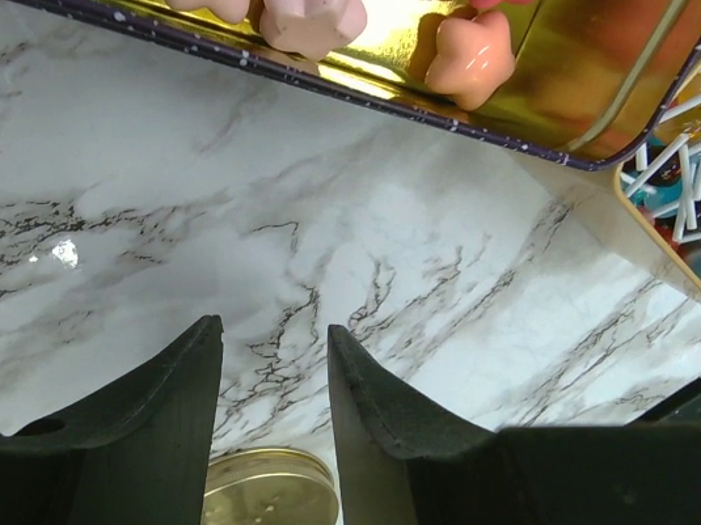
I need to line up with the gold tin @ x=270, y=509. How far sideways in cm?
0.3 centimetres to the left
